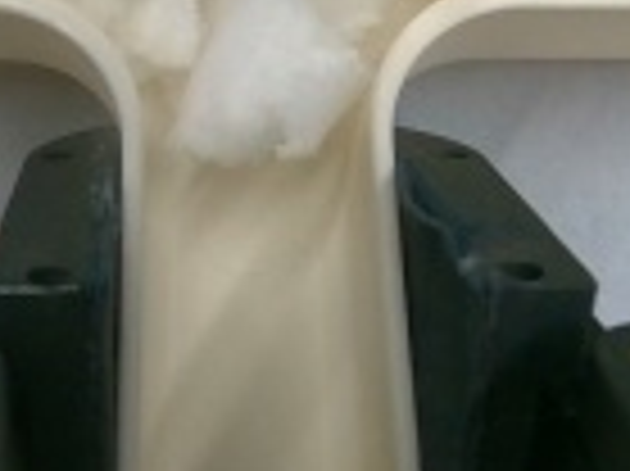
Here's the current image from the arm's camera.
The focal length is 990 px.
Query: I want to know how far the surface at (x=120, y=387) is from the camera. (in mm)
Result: 80mm
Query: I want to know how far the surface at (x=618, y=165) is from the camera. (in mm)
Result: 129mm
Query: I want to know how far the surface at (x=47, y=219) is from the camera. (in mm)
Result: 79mm
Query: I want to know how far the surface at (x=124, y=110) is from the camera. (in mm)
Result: 88mm
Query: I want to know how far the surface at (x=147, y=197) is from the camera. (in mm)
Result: 99mm
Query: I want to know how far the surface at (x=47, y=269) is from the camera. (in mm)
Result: 72mm
